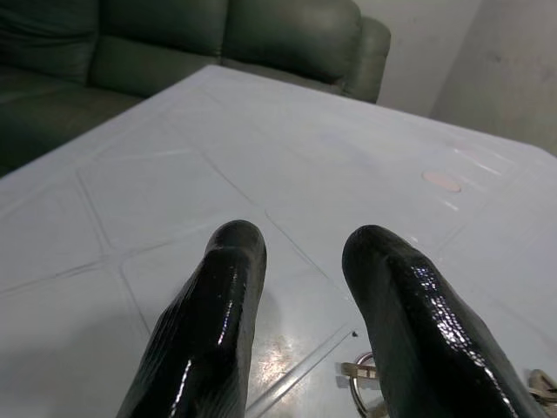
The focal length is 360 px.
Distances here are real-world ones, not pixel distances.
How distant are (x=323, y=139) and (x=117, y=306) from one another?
0.37 metres

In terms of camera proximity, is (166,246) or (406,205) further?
(406,205)

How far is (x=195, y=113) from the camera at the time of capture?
1.508ft

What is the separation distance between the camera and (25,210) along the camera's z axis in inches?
8.62

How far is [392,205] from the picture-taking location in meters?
0.35

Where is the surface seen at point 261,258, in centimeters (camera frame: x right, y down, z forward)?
(-0.7, 1.4, 9.6)

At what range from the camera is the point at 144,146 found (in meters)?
0.34

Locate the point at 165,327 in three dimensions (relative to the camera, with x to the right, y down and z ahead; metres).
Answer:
(-0.021, 0.021, 0.063)

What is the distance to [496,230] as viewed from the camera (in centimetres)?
36.3

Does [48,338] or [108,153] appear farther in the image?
[108,153]

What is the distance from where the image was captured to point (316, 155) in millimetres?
428

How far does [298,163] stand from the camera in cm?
39.2

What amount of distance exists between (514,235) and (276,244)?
0.868 feet

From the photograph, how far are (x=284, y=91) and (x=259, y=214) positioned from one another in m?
0.49

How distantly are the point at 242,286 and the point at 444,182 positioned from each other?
438 millimetres

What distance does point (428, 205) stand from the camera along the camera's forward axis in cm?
37.5

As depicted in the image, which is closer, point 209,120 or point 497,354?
point 497,354
